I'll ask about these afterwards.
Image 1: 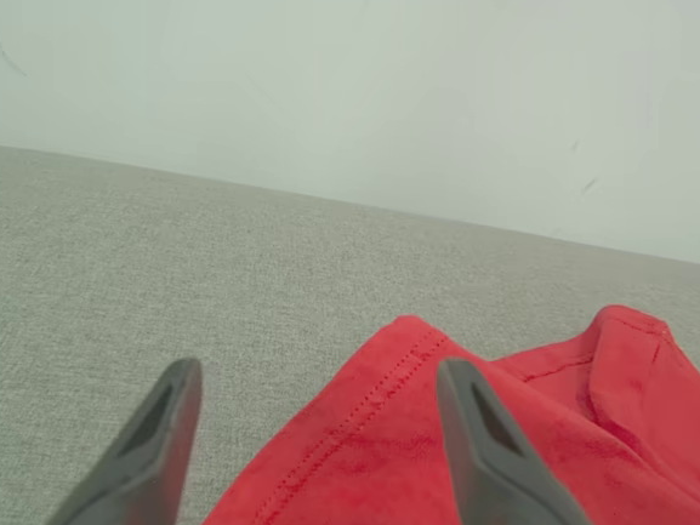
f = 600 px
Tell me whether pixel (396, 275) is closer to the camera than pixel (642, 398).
No.
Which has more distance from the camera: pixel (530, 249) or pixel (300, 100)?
Pixel (300, 100).
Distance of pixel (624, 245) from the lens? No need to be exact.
About 26 inches.
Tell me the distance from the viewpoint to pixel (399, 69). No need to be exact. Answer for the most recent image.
About 21 inches.
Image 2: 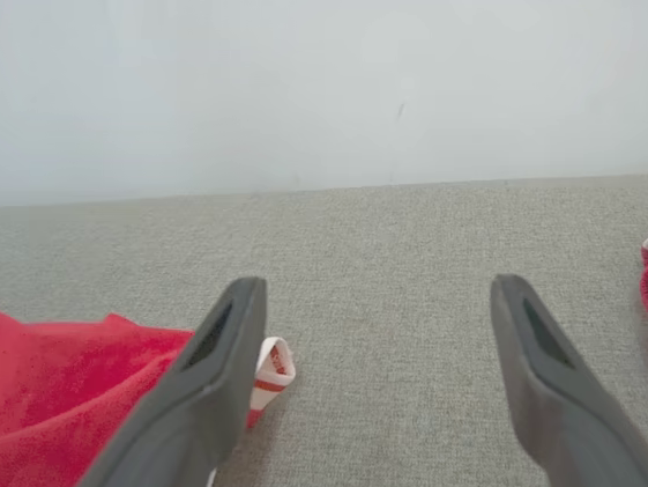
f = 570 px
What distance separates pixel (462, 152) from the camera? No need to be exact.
About 21 inches.
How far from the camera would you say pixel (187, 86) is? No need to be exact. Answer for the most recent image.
About 22 inches.
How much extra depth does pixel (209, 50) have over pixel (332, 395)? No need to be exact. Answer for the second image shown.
About 11 inches.
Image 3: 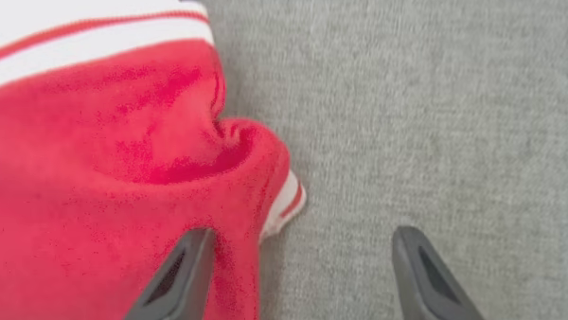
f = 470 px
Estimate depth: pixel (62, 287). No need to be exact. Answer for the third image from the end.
About 10 inches.
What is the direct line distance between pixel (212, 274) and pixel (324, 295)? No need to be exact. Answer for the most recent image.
About 1 inch.
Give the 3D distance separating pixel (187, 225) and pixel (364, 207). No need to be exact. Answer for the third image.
About 2 inches.
